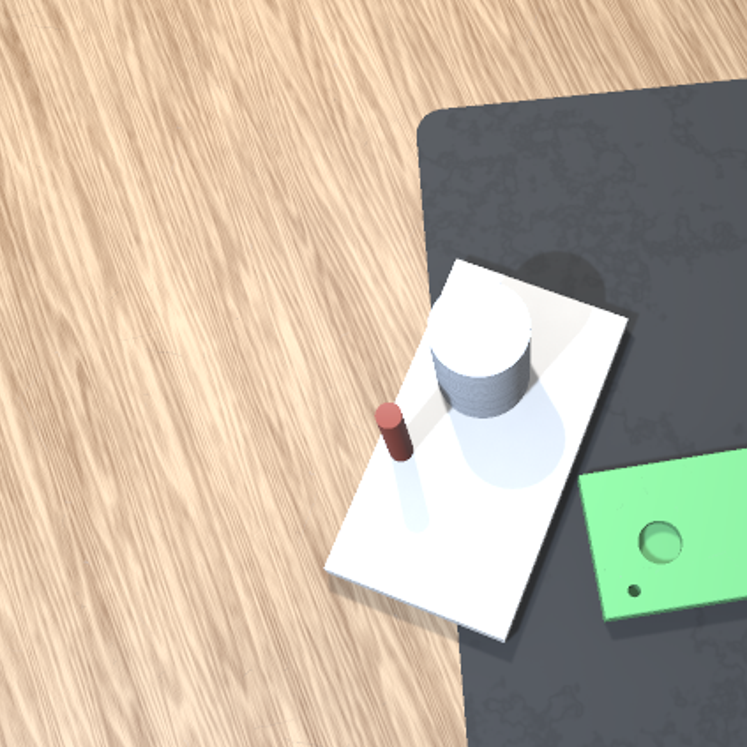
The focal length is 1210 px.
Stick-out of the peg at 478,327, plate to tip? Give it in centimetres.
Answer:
6.2 cm
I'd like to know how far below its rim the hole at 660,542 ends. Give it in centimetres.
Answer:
0.7 cm
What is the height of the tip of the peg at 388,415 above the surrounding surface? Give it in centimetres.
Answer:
5.7 cm
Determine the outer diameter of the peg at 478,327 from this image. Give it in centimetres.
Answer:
4.4 cm
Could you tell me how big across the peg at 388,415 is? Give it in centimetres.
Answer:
1.2 cm
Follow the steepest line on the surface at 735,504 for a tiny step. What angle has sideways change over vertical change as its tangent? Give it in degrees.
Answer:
90 deg
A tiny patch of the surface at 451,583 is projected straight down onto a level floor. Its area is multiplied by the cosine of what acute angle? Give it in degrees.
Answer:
0 deg
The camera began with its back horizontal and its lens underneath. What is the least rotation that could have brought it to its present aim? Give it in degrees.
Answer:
20 deg
